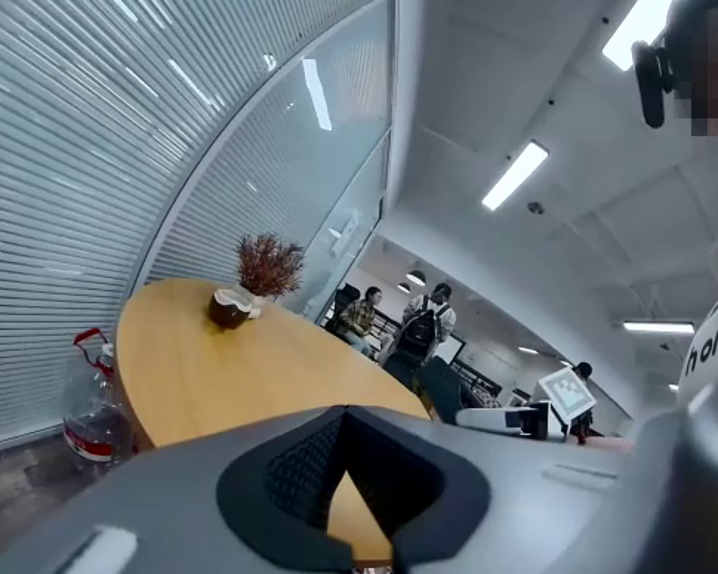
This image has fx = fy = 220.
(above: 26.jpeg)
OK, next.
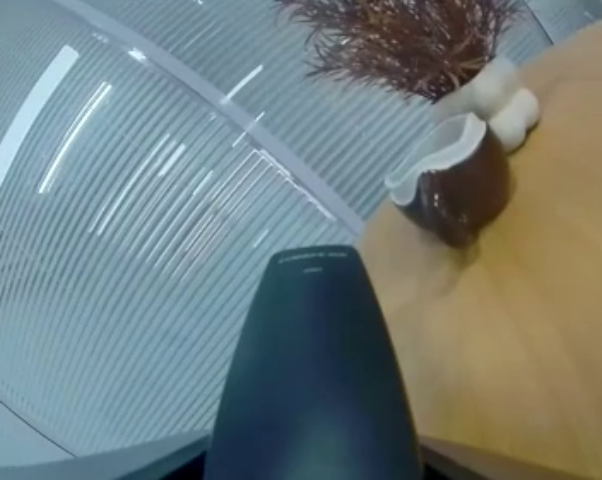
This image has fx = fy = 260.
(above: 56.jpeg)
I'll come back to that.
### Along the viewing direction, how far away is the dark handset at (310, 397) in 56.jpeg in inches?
Close to 2.6 inches.

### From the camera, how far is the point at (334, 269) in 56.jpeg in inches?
About 4.5 inches.

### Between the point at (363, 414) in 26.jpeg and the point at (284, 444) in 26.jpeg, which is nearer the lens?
The point at (284, 444) in 26.jpeg.

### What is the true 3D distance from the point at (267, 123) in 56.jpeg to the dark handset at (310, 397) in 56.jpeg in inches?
I'd say 24.2 inches.

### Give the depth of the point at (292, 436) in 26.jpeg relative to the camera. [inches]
2.8 inches, roughly.

